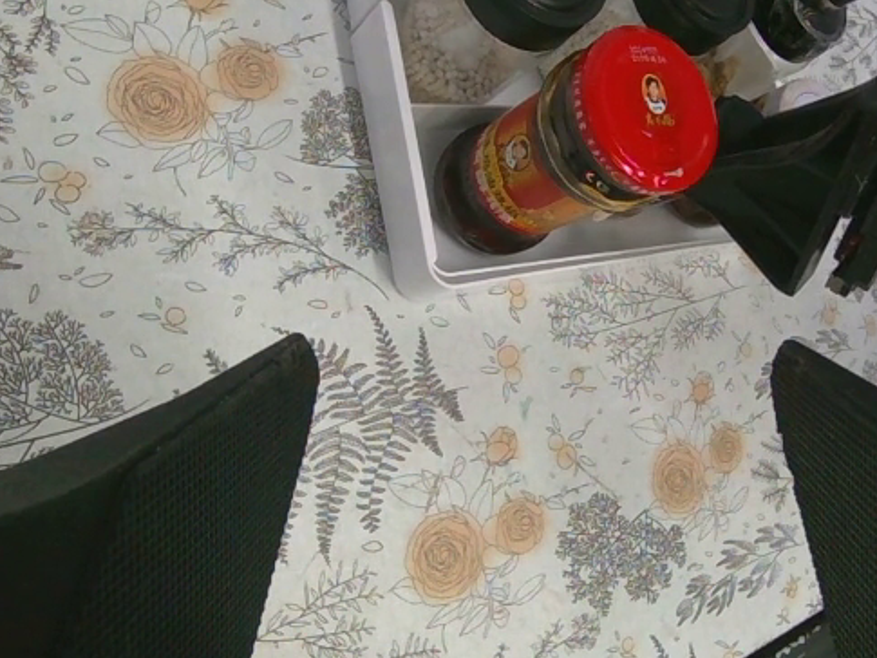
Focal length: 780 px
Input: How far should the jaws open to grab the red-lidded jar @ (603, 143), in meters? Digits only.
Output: 0.054
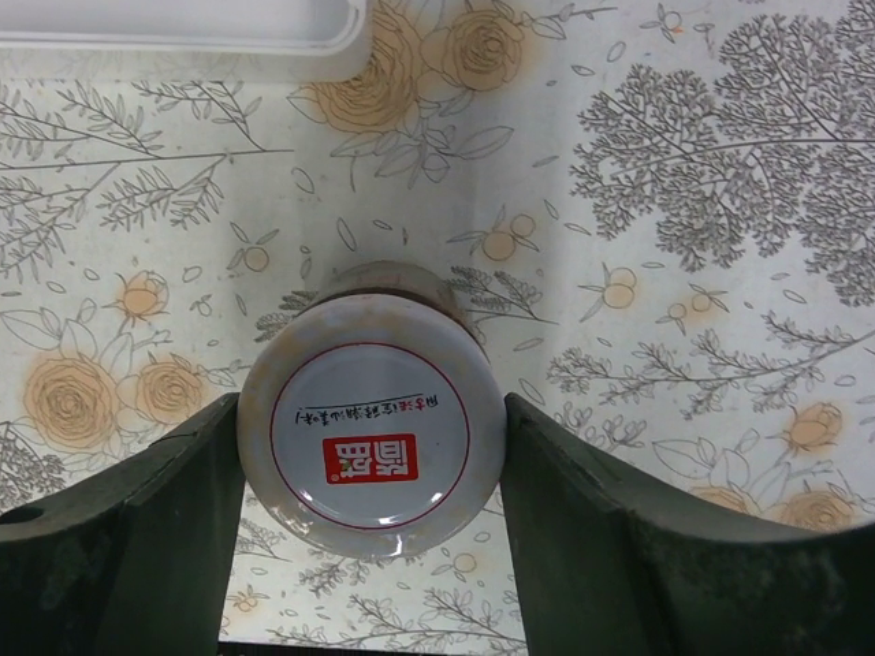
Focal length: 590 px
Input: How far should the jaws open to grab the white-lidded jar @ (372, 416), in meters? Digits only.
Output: 0.059
